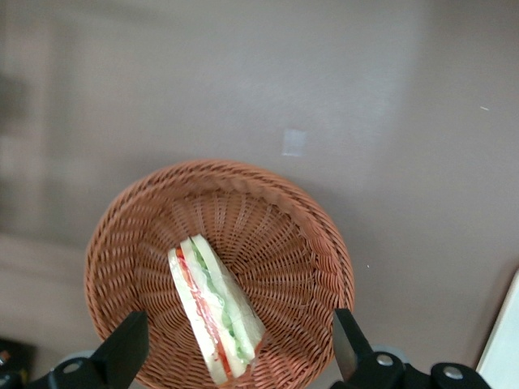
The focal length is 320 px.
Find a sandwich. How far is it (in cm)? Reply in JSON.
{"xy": [212, 309], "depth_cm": 30.8}
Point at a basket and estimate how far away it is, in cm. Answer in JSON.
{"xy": [285, 242], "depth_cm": 37.3}
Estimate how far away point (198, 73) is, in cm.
35.8
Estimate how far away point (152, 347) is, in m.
0.39
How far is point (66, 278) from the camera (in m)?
0.41
